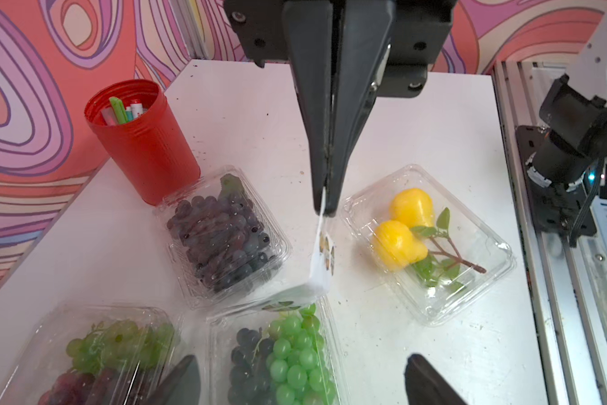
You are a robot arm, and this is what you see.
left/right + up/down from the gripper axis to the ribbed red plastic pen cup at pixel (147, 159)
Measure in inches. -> 8.8 in left, 2.4 in down.
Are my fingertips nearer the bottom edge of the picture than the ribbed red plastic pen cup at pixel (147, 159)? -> Yes.
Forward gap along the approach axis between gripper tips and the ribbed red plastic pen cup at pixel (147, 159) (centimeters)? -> Roughly 35.7 cm.
